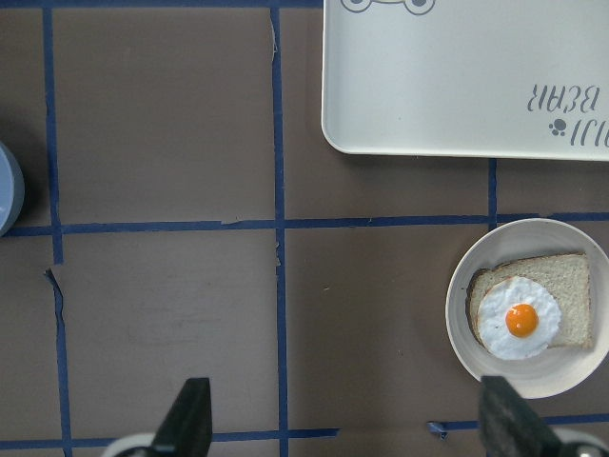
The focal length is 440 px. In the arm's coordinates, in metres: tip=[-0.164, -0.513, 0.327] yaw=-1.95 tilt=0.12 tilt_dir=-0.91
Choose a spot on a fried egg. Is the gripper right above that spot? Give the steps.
Fried egg: pixel (519, 313)
Spot straight below the gripper: (302, 280)
Gap right in the image: about 0.229 m
Gap up in the image: about -0.037 m
Image right, in the arm's axes = (cos(yaw), sin(yaw)) = (cos(-1.95), sin(-1.95)) = (-0.370, -0.929)
Image up, in the arm's axes = (-sin(yaw), cos(yaw)) = (0.929, -0.370)
Move = gap right * image right + gap up * image up = 0.229 * (-0.370, -0.929) + (-0.037) * (0.929, -0.370) = (-0.119, -0.199) m
Target = tip + move = (-0.164, -0.513) + (-0.119, -0.199) = (-0.283, -0.712) m
Distance to move = sqrt((-0.119)^2 + (-0.199)^2) = 0.232 m
Lined up (within 0.02 m)? 0.232 >= 0.02, so no
